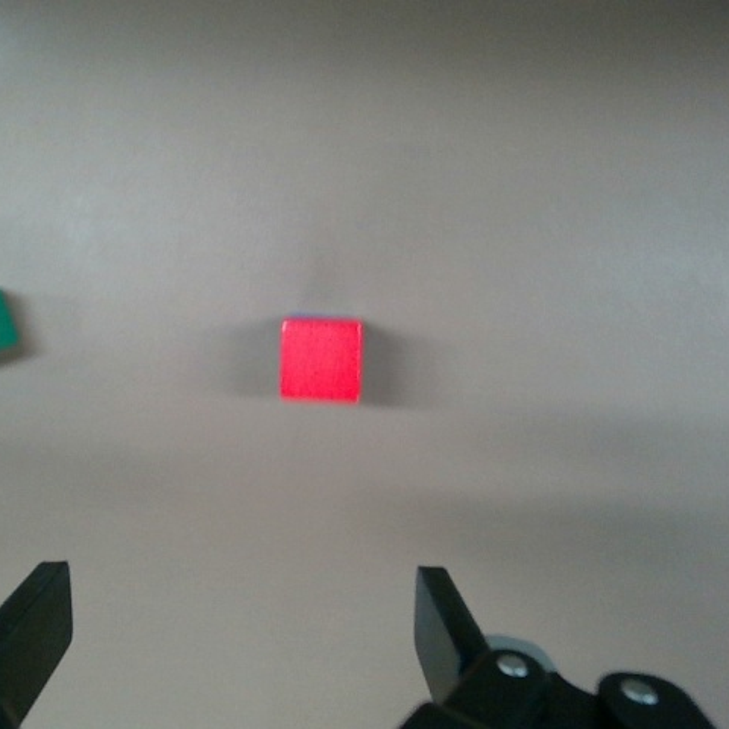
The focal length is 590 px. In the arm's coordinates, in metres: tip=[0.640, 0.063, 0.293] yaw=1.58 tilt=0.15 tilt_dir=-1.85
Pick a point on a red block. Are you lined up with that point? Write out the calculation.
Red block: at (322, 360)
Spot straight below the gripper: (327, 416)
Offset right in the image ≈ 0.002 m
Offset up in the image ≈ 0.047 m
Image right, in the arm's axes = (cos(yaw), sin(yaw)) = (cos(1.58), sin(1.58)) = (-0.009, 1.000)
Image up, in the arm's axes = (-sin(yaw), cos(yaw)) = (-1.000, -0.009)
Move = offset right × image right + offset up × image up = 0.002 × (-0.009, 1.000) + 0.047 × (-1.000, -0.009) = (-0.047, 0.002) m
Target = tip + move = (0.640, 0.063) + (-0.047, 0.002) = (0.593, 0.065) m
Distance to move = √((-0.047)² + 0.002²) = 0.047 m
Lined up (within 0.02 m)? 0.047 ≥ 0.02, so no
